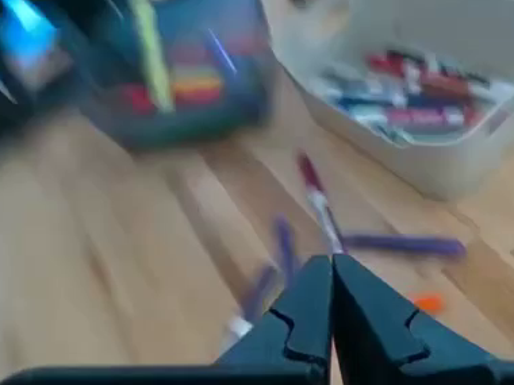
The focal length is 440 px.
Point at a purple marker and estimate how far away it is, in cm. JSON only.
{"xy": [429, 245], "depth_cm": 31.3}
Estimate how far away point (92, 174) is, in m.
0.486
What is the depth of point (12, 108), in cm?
28.9
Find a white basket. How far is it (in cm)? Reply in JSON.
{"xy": [424, 8], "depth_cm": 38.6}
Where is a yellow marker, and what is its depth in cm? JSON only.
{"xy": [144, 11], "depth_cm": 48.2}
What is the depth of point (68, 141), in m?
0.534
